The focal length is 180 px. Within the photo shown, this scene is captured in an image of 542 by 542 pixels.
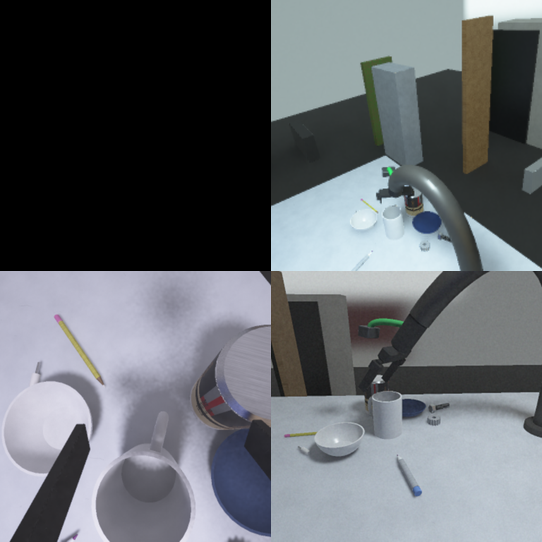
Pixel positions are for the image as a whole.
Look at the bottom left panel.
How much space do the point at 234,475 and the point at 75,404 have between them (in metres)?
0.215

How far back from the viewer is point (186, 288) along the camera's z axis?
0.254 meters

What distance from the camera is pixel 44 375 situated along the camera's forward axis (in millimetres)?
259

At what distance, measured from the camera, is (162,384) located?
237 mm

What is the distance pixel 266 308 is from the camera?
236 mm

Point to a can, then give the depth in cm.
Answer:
(259, 380), 11.8 cm

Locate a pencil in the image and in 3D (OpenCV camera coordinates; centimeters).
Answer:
[79,349], at (-7.9, -8.0, 25.0)

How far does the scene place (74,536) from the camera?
215mm

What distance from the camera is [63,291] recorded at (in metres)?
0.277

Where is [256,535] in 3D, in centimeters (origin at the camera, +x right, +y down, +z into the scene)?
(13.8, 14.7, 19.9)

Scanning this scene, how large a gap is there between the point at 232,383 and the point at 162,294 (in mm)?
203

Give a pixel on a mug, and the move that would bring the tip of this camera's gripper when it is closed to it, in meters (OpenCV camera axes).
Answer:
[144,495], offset (-0.009, 0.090, 0.104)

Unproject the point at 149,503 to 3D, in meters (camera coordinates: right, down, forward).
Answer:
(0.017, 0.116, 0.210)

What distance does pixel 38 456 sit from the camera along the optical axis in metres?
0.223

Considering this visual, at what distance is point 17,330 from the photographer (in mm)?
276

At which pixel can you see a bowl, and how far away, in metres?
(254, 487), 0.202 metres

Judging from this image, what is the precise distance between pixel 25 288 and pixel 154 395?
0.269 m

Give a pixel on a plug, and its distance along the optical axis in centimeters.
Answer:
[35, 376], 24.9 centimeters

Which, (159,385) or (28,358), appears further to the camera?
(28,358)

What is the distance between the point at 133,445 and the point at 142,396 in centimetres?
6.5
